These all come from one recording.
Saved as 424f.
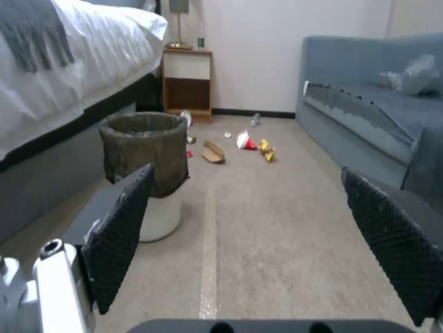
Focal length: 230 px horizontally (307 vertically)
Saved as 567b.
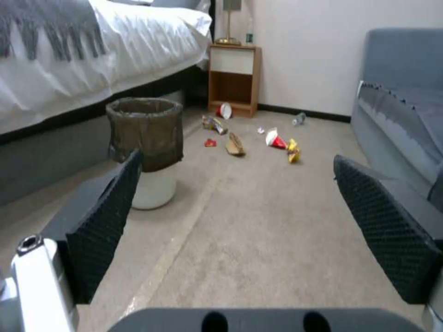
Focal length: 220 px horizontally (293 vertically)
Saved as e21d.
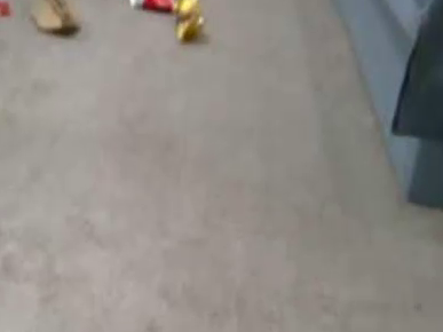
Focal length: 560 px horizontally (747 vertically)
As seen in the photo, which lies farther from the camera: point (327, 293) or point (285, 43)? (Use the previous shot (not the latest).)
Point (285, 43)
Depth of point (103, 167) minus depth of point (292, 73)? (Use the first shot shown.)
-95 cm
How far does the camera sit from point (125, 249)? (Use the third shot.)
71 cm
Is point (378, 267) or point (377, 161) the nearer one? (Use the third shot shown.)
Point (378, 267)
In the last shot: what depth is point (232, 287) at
68 cm
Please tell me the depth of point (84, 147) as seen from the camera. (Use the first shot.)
92 cm
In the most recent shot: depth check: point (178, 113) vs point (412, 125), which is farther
Point (178, 113)
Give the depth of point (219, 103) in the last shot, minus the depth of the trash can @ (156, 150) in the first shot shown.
47 cm
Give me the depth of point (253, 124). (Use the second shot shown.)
171 cm
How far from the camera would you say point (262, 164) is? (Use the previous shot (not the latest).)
114 cm
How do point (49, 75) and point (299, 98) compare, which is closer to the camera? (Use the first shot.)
Point (49, 75)
